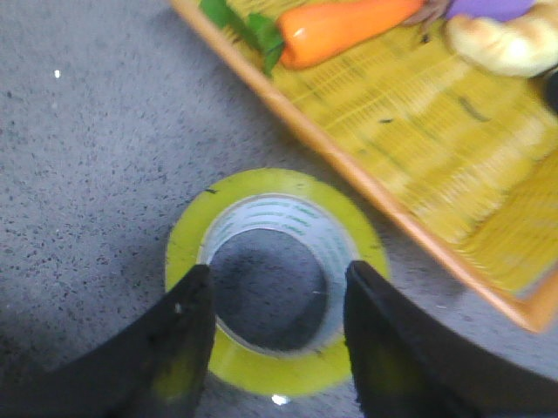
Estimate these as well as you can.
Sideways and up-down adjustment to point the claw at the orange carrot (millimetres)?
Right: 29 mm, up: 72 mm.
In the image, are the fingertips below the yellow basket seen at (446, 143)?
Yes.
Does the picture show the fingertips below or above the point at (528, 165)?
Below.
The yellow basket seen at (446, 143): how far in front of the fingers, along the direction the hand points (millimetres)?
Around 206 mm.
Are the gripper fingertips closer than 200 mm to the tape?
Yes.
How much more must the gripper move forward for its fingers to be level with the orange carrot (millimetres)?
Around 211 mm.
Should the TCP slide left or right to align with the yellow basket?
Right.
